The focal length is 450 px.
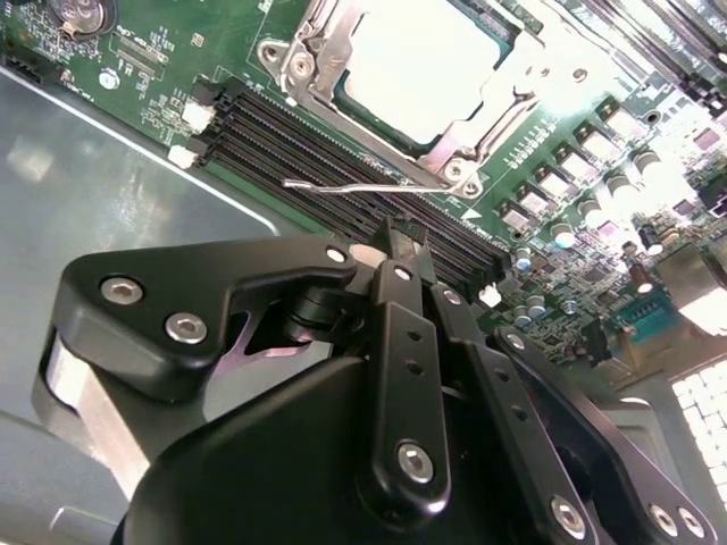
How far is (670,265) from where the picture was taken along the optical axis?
19.2 centimetres

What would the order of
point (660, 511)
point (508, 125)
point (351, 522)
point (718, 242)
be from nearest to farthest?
point (351, 522) → point (660, 511) → point (508, 125) → point (718, 242)

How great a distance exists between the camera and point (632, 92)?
0.506 feet

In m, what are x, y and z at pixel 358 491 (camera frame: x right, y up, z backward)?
(-0.001, -0.032, -0.064)

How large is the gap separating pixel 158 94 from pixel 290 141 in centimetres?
5.6

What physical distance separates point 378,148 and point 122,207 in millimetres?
102

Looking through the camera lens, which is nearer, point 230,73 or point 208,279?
point 208,279

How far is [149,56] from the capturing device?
171 mm

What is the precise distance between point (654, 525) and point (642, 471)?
1.4cm

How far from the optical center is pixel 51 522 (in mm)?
104

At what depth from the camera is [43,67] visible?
0.587 feet

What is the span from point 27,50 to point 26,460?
6.21 inches

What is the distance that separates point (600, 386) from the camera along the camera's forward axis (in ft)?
0.716

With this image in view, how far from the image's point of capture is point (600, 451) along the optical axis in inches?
3.71

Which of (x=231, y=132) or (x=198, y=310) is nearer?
(x=198, y=310)

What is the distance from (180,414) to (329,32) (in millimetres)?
131

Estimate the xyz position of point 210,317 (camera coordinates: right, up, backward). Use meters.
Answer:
(-0.026, -0.008, -0.078)

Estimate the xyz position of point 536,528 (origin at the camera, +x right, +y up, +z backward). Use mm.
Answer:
(24, -36, -62)

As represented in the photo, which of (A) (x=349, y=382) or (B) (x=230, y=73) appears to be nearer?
(A) (x=349, y=382)

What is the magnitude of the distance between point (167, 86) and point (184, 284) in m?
0.130

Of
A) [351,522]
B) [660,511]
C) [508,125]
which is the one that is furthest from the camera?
[508,125]

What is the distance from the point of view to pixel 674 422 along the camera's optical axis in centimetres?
18.5

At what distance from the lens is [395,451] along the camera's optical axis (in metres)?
0.065
